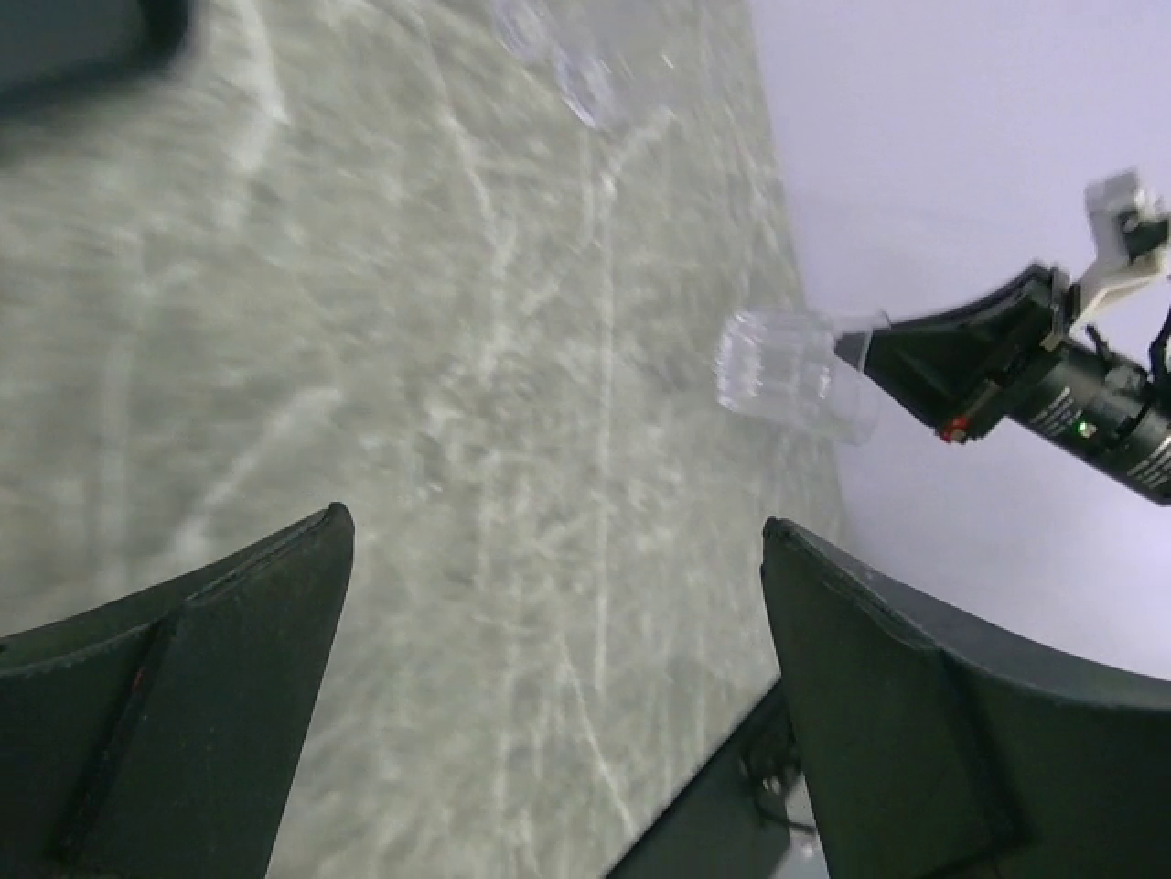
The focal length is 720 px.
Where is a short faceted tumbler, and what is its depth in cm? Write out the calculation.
Pixel: (782, 374)
Endpoints: (715, 364), (868, 380)
Size in pixels = sqrt((868 - 715)**2 + (380 - 364)**2) = 154 px
Actual size ~ 10.5 cm
Depth = focal length * actual size / size in pixels = 720 * 10.5 / 154 = 49.1 cm
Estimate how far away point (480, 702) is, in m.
0.371
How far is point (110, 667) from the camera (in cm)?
7.5
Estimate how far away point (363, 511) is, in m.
0.330
